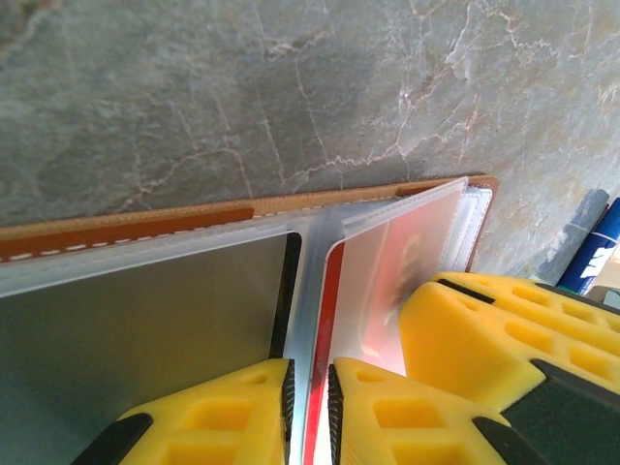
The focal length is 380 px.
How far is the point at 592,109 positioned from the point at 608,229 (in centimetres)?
16.8

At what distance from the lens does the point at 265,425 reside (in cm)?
6.1

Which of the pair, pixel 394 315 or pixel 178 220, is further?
pixel 394 315

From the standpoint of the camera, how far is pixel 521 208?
0.173 m

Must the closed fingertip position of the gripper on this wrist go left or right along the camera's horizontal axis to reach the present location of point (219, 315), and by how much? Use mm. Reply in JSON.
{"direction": "left", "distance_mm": 18}

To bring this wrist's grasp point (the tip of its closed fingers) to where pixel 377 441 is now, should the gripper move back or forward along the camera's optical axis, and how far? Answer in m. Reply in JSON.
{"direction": "back", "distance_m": 0.037}

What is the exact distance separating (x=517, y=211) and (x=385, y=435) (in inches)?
5.74

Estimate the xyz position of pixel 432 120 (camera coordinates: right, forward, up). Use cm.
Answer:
(3.3, 9.7, 2.9)

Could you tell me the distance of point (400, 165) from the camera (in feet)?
0.317

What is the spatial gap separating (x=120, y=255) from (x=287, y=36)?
0.043 meters

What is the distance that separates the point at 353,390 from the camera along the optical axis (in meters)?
0.072

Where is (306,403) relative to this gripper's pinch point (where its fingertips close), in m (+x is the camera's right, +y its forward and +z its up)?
(-0.001, 0.006, -0.010)

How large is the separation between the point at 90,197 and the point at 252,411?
0.044 m

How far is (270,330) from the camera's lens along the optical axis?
0.281 feet

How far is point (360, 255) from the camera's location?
0.305 ft

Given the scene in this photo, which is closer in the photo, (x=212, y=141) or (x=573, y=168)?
(x=212, y=141)

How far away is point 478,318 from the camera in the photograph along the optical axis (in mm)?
90

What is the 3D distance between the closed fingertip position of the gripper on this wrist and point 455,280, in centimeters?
5.2

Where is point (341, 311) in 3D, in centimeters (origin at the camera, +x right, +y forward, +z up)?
(0.9, 9.6, -2.0)

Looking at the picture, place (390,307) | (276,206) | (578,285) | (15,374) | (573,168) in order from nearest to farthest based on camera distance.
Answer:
(15,374)
(276,206)
(390,307)
(573,168)
(578,285)

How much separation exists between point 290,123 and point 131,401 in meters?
0.058

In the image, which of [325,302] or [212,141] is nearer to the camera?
[212,141]

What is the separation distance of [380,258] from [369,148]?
0.029 metres

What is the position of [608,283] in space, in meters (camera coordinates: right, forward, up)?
(0.309, 0.384, -0.051)

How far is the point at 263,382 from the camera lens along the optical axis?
0.077 m

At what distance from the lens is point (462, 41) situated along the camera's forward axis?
91 millimetres

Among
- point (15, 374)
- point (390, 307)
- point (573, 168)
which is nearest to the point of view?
point (15, 374)
